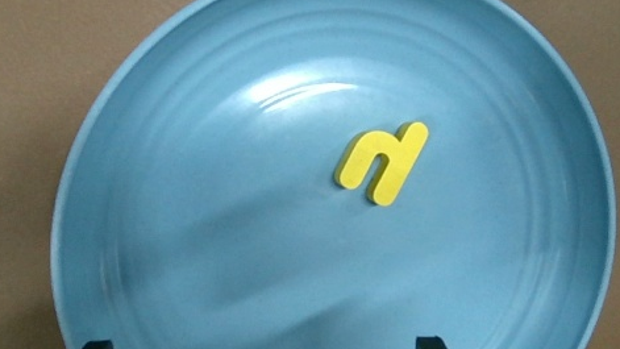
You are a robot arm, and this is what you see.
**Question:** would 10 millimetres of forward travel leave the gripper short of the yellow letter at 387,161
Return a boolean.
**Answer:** true

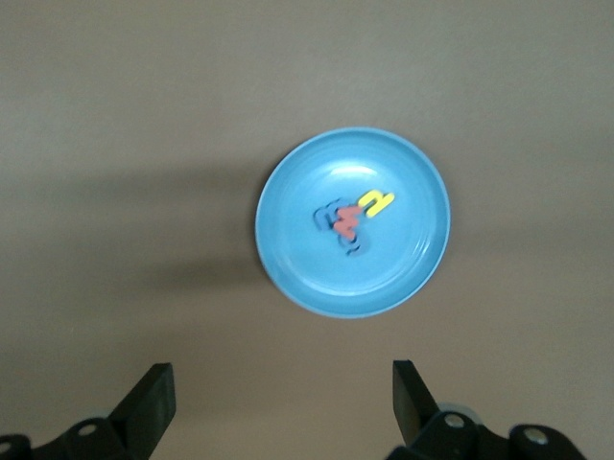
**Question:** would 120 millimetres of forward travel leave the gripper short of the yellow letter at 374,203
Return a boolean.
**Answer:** true

